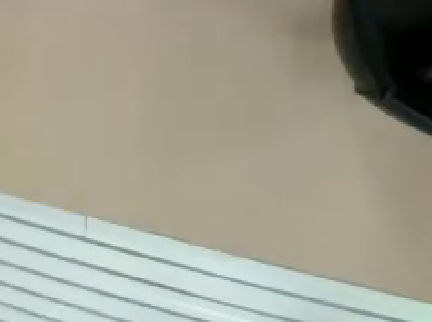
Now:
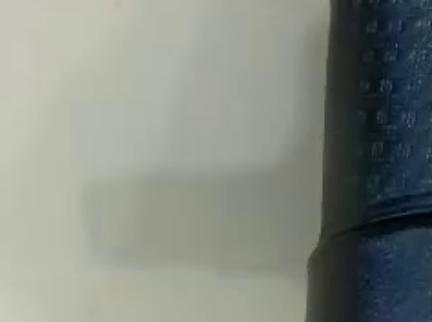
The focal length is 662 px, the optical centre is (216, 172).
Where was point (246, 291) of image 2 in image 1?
out of view
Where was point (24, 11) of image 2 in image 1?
out of view
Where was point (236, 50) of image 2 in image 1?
out of view
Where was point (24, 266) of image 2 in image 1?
out of view
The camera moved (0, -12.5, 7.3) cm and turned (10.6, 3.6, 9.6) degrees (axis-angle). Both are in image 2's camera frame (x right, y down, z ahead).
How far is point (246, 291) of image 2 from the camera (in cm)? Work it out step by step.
Same point in image 1: out of view, so can't triangulate
Depth by eye ~ 21.1 cm
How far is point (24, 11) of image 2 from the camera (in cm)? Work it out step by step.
Same point in image 1: out of view, so can't triangulate
Depth by eye ~ 18.6 cm
